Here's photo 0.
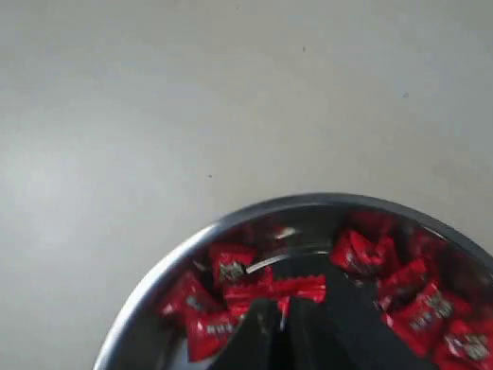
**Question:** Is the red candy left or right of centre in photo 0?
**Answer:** right

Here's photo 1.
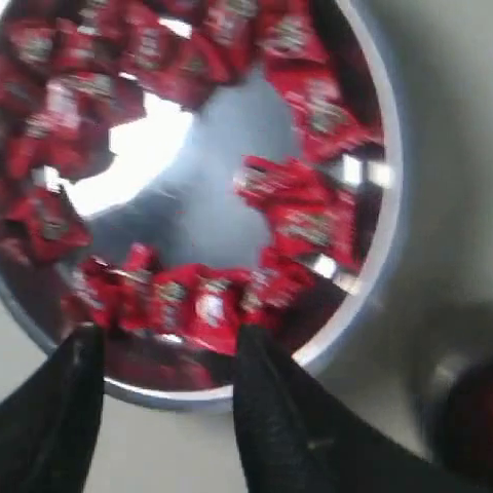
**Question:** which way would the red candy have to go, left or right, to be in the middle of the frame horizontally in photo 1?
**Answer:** right

